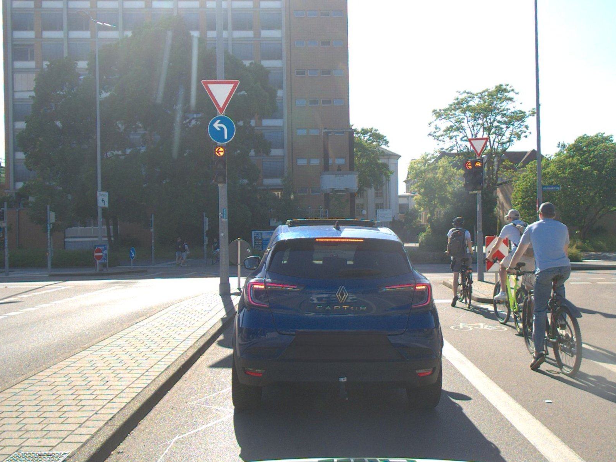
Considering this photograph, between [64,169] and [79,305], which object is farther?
[64,169]

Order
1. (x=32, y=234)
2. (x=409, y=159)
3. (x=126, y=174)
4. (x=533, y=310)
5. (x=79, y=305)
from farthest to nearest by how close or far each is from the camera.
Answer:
1. (x=409, y=159)
2. (x=32, y=234)
3. (x=126, y=174)
4. (x=79, y=305)
5. (x=533, y=310)

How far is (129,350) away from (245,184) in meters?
57.3

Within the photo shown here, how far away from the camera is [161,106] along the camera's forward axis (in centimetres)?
5069

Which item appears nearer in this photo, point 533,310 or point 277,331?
point 277,331

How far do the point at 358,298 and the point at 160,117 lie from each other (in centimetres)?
4928

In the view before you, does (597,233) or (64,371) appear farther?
(597,233)

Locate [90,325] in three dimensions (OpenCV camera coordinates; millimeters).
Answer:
(-3598, 1489, 10481)

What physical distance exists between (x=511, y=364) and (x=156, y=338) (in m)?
4.48

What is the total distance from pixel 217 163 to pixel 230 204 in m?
9.66

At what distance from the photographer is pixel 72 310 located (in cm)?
1288

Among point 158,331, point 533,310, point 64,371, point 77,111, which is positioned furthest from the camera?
point 77,111

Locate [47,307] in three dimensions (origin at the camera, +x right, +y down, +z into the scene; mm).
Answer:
(-5821, 1626, 14159)

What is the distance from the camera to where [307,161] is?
79656mm

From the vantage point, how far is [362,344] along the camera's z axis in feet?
16.1

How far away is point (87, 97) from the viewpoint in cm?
5043

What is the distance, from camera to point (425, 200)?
79.1 meters

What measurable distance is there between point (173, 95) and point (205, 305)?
4707cm

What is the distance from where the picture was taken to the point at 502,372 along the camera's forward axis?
22.2 feet

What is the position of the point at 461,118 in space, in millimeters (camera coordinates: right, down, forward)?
(18174, -12740, 72918)

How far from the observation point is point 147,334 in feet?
27.8

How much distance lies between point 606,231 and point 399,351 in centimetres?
5645

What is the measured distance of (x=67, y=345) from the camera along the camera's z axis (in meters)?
8.54
